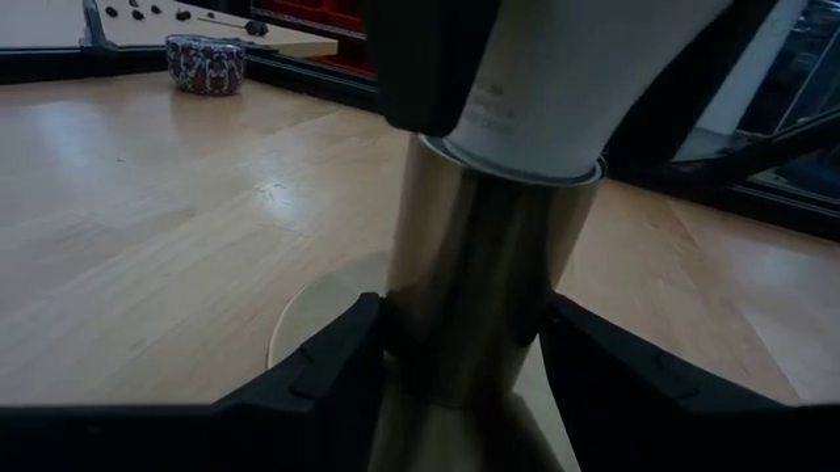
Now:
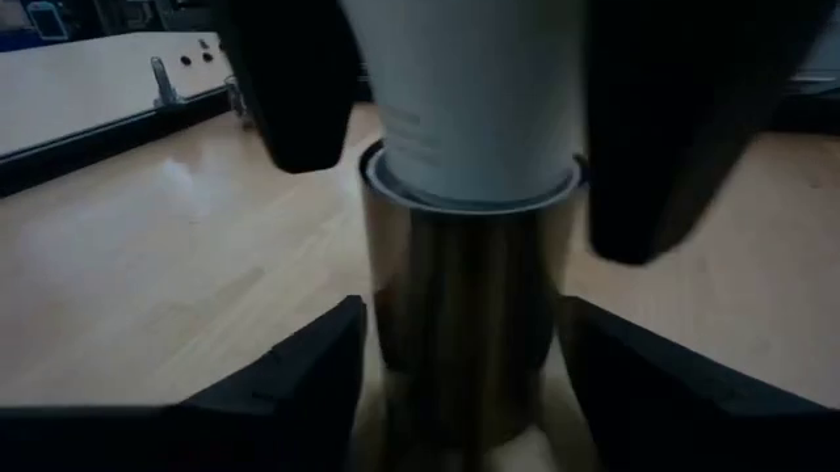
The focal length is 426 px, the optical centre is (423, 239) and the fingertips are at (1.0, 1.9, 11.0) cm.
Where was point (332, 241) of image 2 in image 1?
[266, 199]
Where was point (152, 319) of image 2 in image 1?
[64, 230]
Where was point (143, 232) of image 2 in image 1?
[52, 158]
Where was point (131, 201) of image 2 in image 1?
[35, 128]
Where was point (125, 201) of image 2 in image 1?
[26, 126]
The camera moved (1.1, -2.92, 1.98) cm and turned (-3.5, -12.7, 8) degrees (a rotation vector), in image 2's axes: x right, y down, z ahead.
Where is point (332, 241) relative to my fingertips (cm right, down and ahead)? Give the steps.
Match in image 1: (266, 199)
Lens distortion: small
Without the rotation = (266, 199) rotated by (3.5, 12.7, -8) degrees = (360, 190)
Shift in y = 190 - 241 = -51 px
Pixels from centre = 190 - 239 = -49 px
Depth = (focal length × move down - pixels from centre × move ahead) / shift = (426 × (-2.92) - (-49) × 1.98) / (-51) = (-1243.92 - (-97.02)) / (-51) = -1146.9 / (-51) = 22.5 cm
Right of the camera = (x - centre x) × depth / focal length = (332 - 423) × 22.5 / 426 = -4.8 cm
Down from the camera = (y - centre y) × depth / focal length = (241 - 239) × 22.5 / 426 = 0.1 cm
Offset = (right, down, depth) - fingertips = (-4.8, 0.1, 22.5) - (1.0, 1.9, 11.0) = (-5.8, -1.8, 11.5) cm
Between the fingers? no
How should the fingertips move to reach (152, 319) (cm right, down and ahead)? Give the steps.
Match in image 1: (64, 230)
Lens distortion: small
Without the rotation = (64, 230) rotated by (3.5, 12.7, -8) degrees = (202, 244)
Shift in y = 244 - 319 = -75 px
Pixels from centre = 244 - 239 = 5 px
Depth = (focal length × move down - pixels from centre × move ahead) / shift = (426 × (-2.92) - 5 × 1.98) / (-75) = (-1243.92 - 9.9) / (-75) = -1253.82 / (-75) = 16.7 cm
Right of the camera = (x - centre x) × depth / focal length = (152 - 423) × 16.7 / 426 = -10.6 cm
Down from the camera = (y - centre y) × depth / focal length = (319 - 239) × 16.7 / 426 = 3.1 cm
Offset = (right, down, depth) - fingertips = (-10.6, 3.1, 16.7) - (1.0, 1.9, 11.0) = (-11.6, 1.2, 5.7) cm
Between the fingers? no
